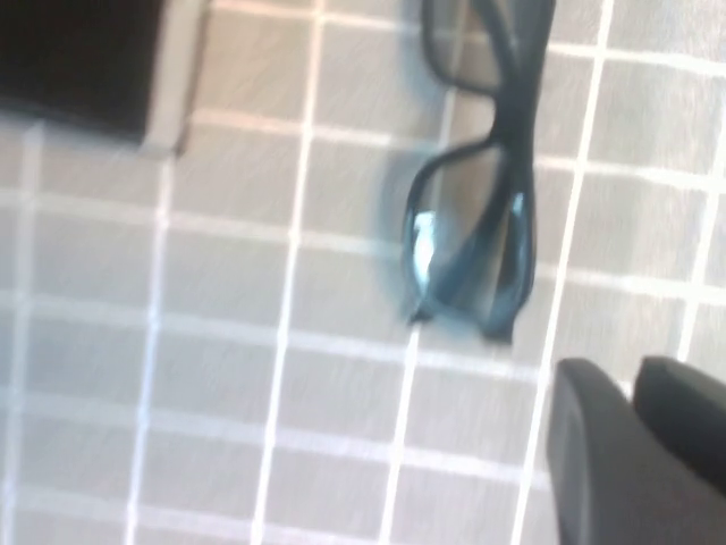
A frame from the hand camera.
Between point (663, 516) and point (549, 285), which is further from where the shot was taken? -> Point (549, 285).
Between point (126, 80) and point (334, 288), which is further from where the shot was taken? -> Point (334, 288).
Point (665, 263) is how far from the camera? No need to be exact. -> ~251 mm.
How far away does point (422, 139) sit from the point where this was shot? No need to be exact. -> ~249 mm.
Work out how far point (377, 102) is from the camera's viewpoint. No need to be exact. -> ~248 mm.
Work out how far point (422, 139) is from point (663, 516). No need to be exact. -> ~199 mm.
